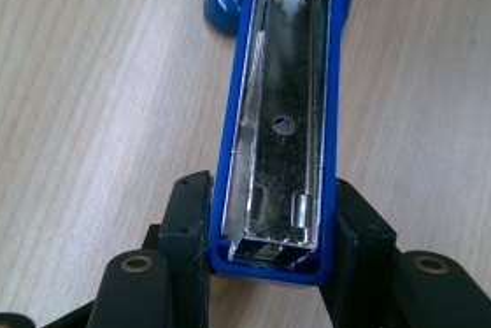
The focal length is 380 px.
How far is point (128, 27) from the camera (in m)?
0.132
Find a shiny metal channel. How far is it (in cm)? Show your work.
Pixel: (274, 186)
Opposite edges: (236, 125), (324, 129)
Size in pixels = √((324 − 236)² + (129 − 125)²) = 88 px
Physical size ≈ 1.9 cm
Distance = focal length × physical size ÷ size in pixels = 380 × 1.9 ÷ 88 = 8.2 cm
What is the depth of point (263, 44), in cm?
8.6
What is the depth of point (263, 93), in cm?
8.3
